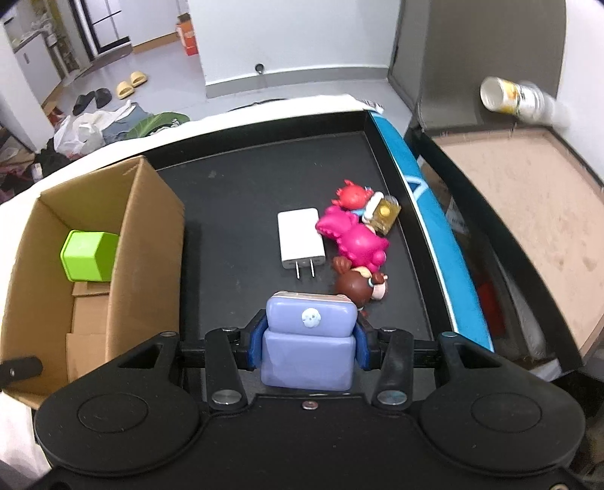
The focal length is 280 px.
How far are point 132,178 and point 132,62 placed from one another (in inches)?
94.36

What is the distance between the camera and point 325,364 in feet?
0.363

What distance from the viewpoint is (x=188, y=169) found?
320mm

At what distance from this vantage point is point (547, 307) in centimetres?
21.2

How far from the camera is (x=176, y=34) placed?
1637 millimetres

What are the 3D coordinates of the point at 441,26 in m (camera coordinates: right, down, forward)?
(0.215, -0.370, 0.318)

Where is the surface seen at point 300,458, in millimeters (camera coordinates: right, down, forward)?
(-2, 37, 40)

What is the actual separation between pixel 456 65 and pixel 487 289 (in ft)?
1.262

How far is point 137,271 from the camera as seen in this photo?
0.170m

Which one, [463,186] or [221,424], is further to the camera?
[463,186]

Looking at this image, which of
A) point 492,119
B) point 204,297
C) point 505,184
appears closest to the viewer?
point 204,297

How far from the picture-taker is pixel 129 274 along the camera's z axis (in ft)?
0.527

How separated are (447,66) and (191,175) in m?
0.453

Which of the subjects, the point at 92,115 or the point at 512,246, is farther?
the point at 92,115

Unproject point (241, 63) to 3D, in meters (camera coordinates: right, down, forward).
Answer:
(-0.334, -0.885, 1.095)

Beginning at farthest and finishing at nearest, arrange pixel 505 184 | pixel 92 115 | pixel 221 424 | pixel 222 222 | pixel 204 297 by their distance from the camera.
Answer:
pixel 92 115
pixel 505 184
pixel 222 222
pixel 204 297
pixel 221 424

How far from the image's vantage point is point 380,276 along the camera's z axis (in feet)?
0.696

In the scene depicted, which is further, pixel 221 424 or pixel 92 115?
pixel 92 115

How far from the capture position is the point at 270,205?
28.9 centimetres

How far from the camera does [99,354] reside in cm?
19.9

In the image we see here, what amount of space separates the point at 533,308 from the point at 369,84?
1366mm

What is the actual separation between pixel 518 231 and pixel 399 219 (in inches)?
7.09

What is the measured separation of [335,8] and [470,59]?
933 millimetres
